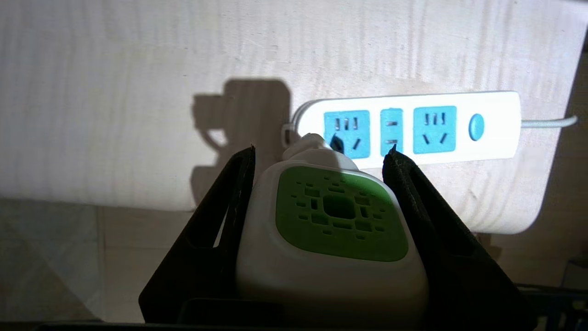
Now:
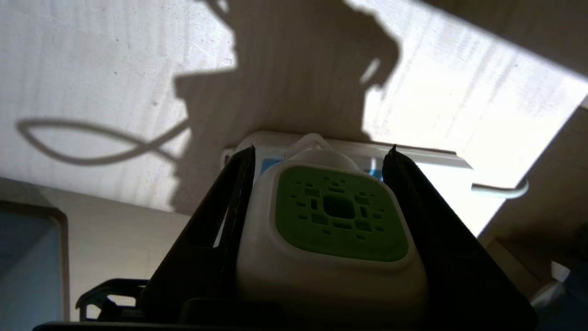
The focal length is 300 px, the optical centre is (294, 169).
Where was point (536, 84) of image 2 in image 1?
[541, 15]
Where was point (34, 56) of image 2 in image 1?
[124, 74]
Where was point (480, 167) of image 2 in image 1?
[522, 102]
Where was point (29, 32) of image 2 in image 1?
[121, 56]
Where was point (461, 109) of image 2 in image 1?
[482, 50]
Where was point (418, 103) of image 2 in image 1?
[442, 52]
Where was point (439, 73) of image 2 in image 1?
[451, 22]
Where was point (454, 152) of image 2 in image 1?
[491, 91]
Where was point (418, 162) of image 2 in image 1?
[462, 96]
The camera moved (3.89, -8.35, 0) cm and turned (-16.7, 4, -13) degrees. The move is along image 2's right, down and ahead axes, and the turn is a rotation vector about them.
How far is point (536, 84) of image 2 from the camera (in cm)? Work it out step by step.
In image 1: (541, 15)
Lens distortion: small
Without the rotation = (541, 15) rotated by (16.7, -4, 13) degrees = (590, -31)
Shift in y = -31 - 84 = -115 px
Pixels from centre = -31 - 169 = -200 px
Depth = (focal length * move down - pixels from centre * move ahead) / shift = (300 * (-8.35) - (-200) * 0) / (-115) = (-2505 - 0) / (-115) = -2505 / (-115) = 21.8 cm
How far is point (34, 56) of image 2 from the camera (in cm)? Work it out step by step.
In image 1: (124, 74)
Lens distortion: small
Without the rotation = (124, 74) rotated by (16.7, -4, 13) degrees = (104, -93)
Shift in y = -93 - 56 = -149 px
Pixels from centre = -93 - 169 = -262 px
Depth = (focal length * move down - pixels from centre * move ahead) / shift = (300 * (-8.35) - (-262) * 0) / (-149) = (-2505 - 0) / (-149) = -2505 / (-149) = 16.8 cm
